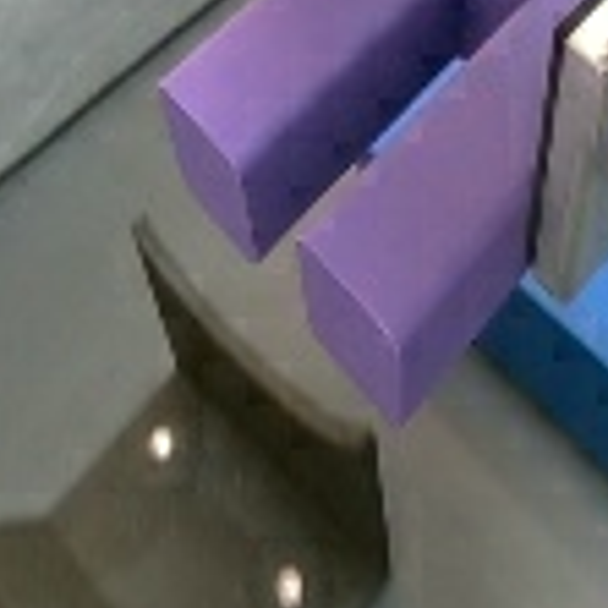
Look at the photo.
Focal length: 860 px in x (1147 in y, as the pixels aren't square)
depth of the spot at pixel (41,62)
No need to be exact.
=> Roughly 48 centimetres.
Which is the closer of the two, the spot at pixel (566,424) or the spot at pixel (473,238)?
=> Should be the spot at pixel (473,238).
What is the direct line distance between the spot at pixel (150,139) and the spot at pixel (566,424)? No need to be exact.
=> Around 25 centimetres, point to point.
